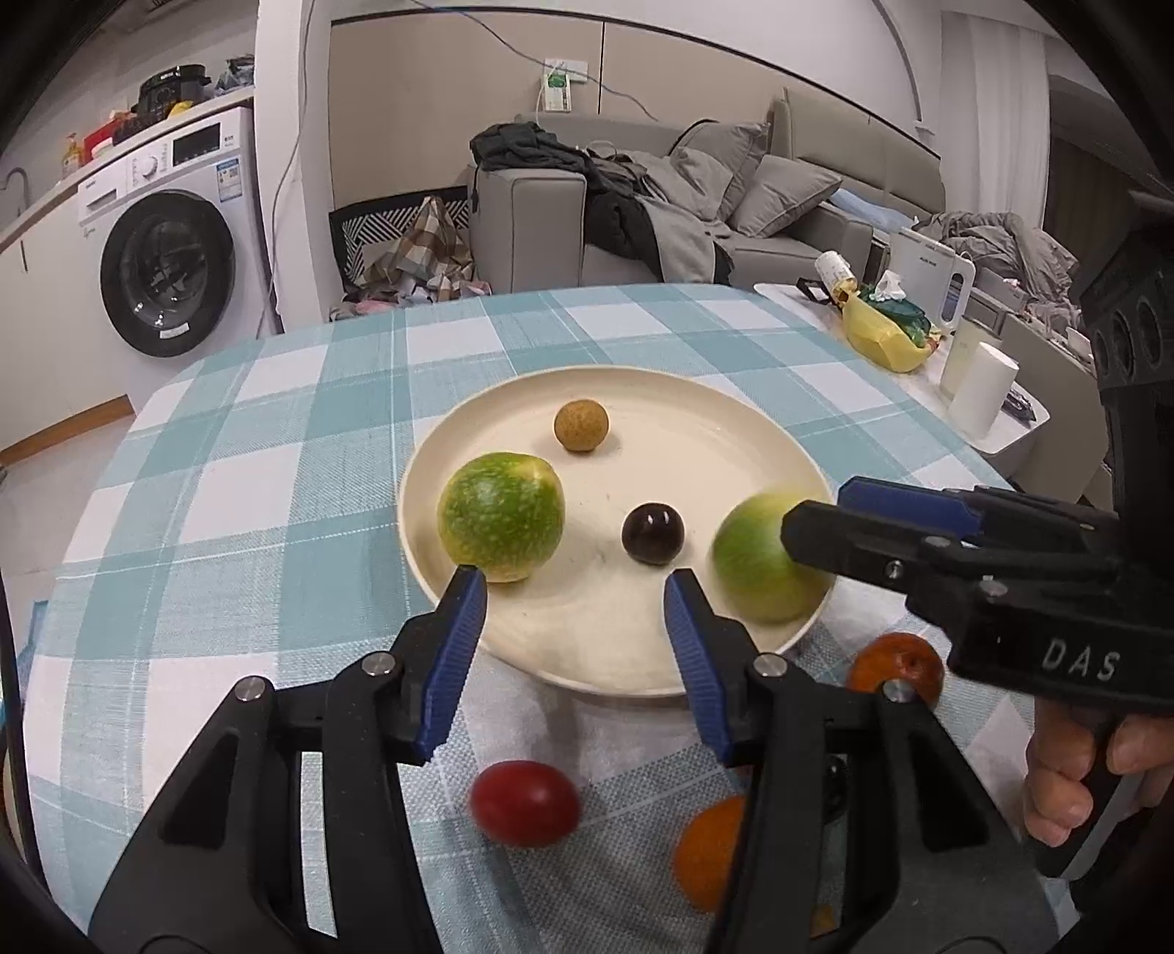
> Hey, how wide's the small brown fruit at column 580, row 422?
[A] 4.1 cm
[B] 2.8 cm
B
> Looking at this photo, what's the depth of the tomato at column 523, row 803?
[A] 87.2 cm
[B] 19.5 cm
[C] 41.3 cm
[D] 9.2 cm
D
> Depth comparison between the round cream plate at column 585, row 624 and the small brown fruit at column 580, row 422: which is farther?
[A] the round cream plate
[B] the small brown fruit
B
